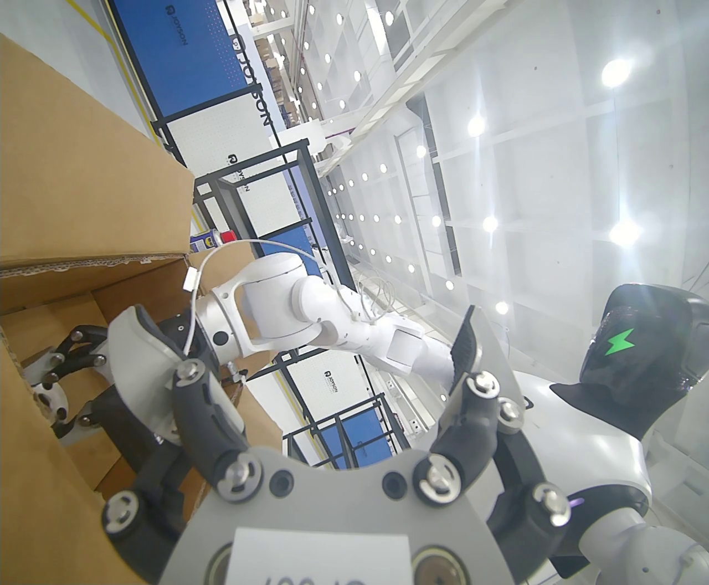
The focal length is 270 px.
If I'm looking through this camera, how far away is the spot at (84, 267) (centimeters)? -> Roughly 20.3 cm
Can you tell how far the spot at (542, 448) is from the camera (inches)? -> Roughly 14.4 in
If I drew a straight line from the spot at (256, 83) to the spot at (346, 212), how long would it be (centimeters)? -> Roughly 641.3 cm
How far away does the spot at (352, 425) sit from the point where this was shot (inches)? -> Roughly 132.9 in
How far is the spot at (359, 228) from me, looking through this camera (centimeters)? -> Roughly 890.3 cm
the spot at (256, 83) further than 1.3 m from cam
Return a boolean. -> True
